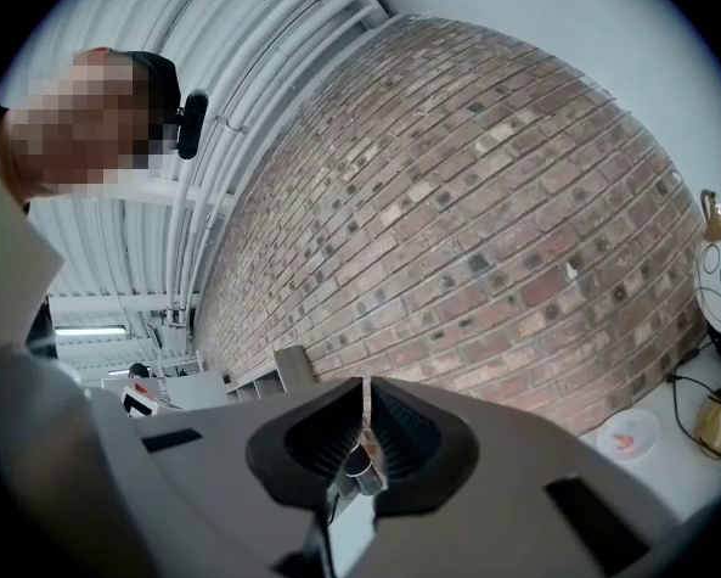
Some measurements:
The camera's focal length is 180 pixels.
- How far away from the viewer does the spot at pixel (x=400, y=330) sit?
- 47.9 cm
- When you look at this photo, can you tell me which of the two, the spot at pixel (x=384, y=240) or the spot at pixel (x=522, y=371), is positioned farther away from the camera that took it?
- The spot at pixel (x=384, y=240)
- What margin of depth does the spot at pixel (x=362, y=438) have over the spot at pixel (x=472, y=134)?
- 20.7 cm
- How far off is the spot at pixel (x=383, y=186) from whoever took this picture?
- 50.2 cm
- From this vantage point, how far off is the spot at pixel (x=400, y=259)?
- 47.7 cm
- Give the 3D distance separating the spot at pixel (x=472, y=134) and the spot at pixel (x=400, y=330).
- 56.7 cm
